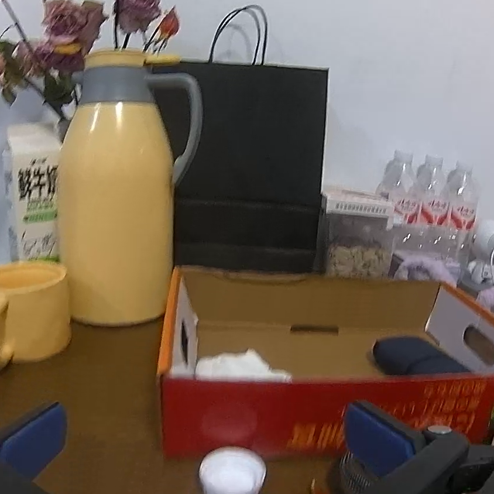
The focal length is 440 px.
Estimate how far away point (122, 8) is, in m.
0.43
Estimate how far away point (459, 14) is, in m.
0.56
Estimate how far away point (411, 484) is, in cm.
7.0
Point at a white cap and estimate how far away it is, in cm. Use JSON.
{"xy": [230, 472], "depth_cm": 25.5}
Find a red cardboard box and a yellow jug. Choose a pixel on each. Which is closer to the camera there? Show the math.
Red cardboard box: pixel (314, 326), depth ≈ 49.3 cm
Yellow jug: pixel (116, 176), depth ≈ 43.3 cm
Compare the depths: 43.3 < 49.3
Answer: yellow jug
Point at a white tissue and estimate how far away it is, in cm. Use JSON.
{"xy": [230, 364], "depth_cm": 37.5}
